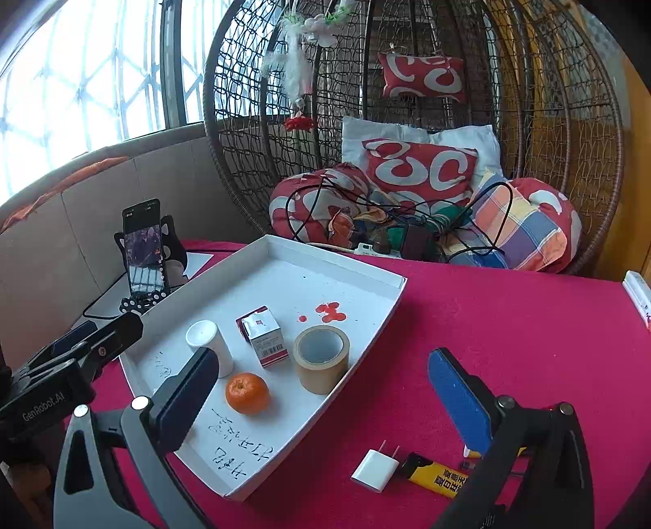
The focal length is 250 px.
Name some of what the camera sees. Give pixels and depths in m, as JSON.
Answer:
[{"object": "white plug adapter", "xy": [376, 469], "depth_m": 0.140}, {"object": "yellow lighter", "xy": [438, 476], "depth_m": 0.133}, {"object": "red-covered bench", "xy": [508, 325], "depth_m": 0.257}]

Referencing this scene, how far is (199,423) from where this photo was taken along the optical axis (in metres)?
0.20

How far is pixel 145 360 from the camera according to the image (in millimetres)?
254

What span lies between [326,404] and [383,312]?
15.3 cm

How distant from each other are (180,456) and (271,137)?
0.71m

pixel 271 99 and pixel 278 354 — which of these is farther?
pixel 271 99

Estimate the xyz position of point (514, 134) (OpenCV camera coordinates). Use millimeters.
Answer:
(641, -471, 553)

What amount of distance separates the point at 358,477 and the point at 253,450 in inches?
3.80

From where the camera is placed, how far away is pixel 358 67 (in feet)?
2.22

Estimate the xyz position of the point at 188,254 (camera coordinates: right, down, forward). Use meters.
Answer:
(-0.277, -0.041, 0.466)

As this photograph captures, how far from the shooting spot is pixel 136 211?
0.31m

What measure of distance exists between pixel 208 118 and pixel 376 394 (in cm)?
56.8

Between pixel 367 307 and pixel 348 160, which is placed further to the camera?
pixel 348 160

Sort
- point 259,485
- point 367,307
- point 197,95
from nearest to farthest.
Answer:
point 259,485 < point 367,307 < point 197,95

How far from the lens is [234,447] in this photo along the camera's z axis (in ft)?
0.58

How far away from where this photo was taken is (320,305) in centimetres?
32.9

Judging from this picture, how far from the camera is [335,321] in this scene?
302 millimetres

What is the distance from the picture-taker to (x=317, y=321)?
0.998 ft
